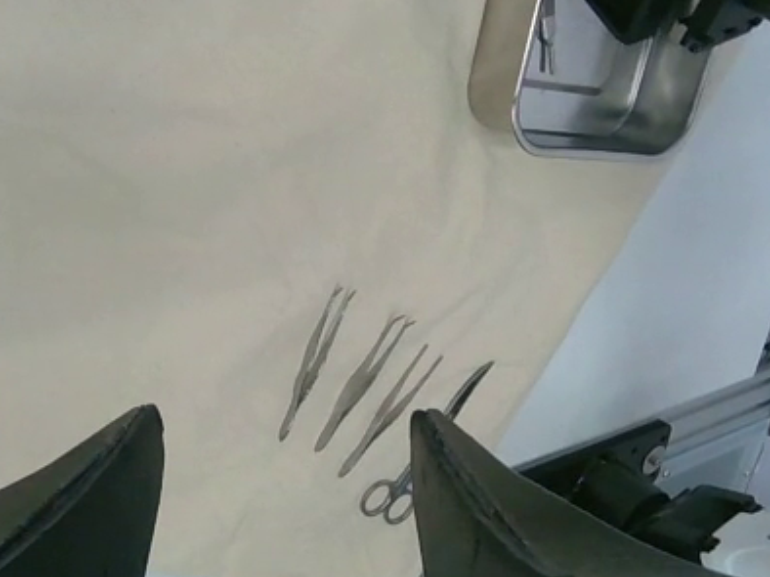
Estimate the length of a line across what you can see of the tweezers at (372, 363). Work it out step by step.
Physical size ≈ 9.8 cm
Edges: (315, 448), (404, 317)
Size in pixels = sqrt((404 - 315)^2 + (448 - 317)^2) = 158 px
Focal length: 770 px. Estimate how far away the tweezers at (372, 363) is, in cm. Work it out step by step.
Depth = focal length * physical size / size in pixels = 770 * 9.8 / 158 = 47.8 cm
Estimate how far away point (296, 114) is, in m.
0.38
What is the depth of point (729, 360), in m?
0.71
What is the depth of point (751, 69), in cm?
55.1
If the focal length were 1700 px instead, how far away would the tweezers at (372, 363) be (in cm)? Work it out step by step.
Depth = focal length * physical size / size in pixels = 1700 * 9.8 / 158 = 105.4 cm
